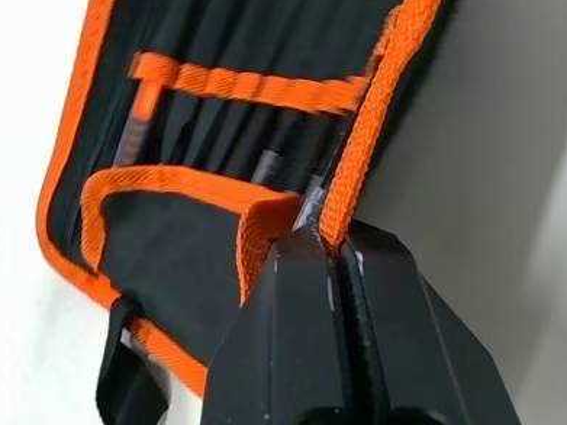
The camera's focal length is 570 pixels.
Of pixel [184, 273] and pixel [467, 366], the camera is farther from pixel [184, 273].
In camera coordinates, pixel [190, 192] has a depth of 178 millimetres.
The range from the camera to pixel [267, 264] is 76 millimetres.
Pixel [418, 5] sits 108 millimetres from the camera.
Pixel [134, 415] sits 179 millimetres from the camera.
Pixel [200, 45] appears at a camera distance of 193 millimetres.
